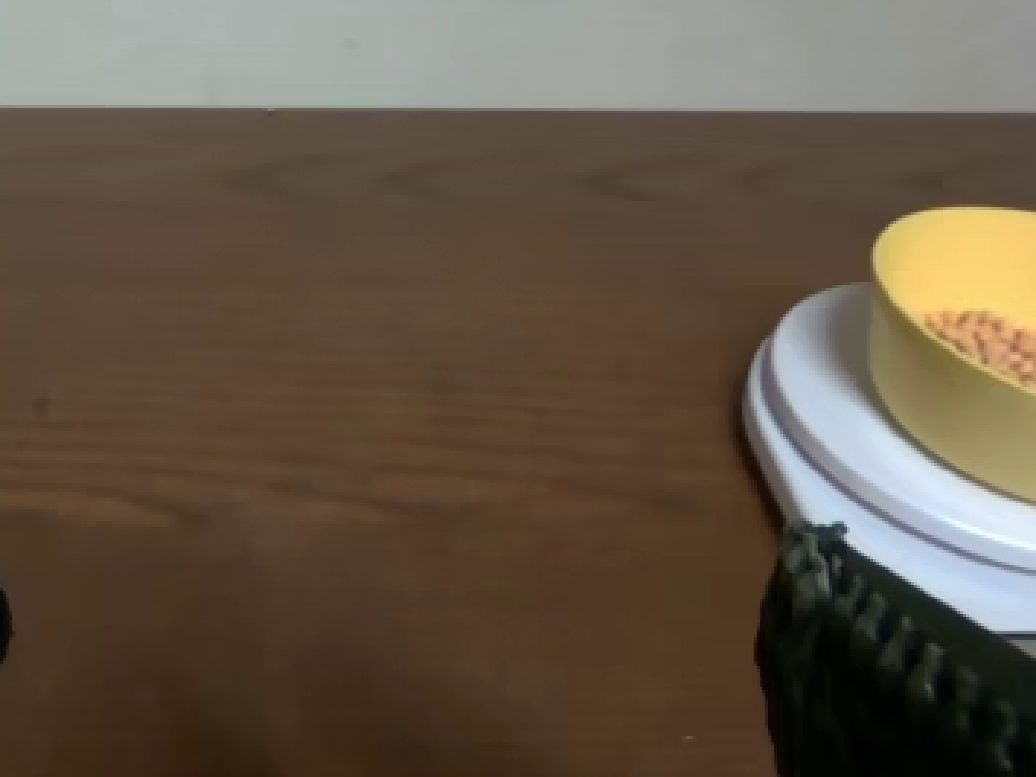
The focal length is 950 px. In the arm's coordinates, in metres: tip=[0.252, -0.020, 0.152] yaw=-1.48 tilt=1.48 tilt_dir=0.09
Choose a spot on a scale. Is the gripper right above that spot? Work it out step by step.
Scale: pixel (909, 484)
Going straight down, the gripper lands: below the picture
Offset right in the picture ≈ 0.168 m
Offset up in the picture ≈ 0.152 m
Picture right, in the arm's axes = (cos(yaw), sin(yaw)) = (cos(-1.48), sin(-1.48)) = (0.091, -0.996)
Picture up, in the arm's axes = (-sin(yaw), cos(yaw)) = (0.996, 0.091)
Move = offset right · picture right + offset up · picture up = 0.168 · (0.091, -0.996) + 0.152 · (0.996, 0.091) = (0.167, -0.153) m
New position = tip + move = (0.252, -0.020) + (0.167, -0.153) = (0.419, -0.173) m
Length of the move = √(0.167² + (-0.153)²) = 0.226 m
Lined up (within 0.02 m)? 0.226 ≥ 0.02, so no
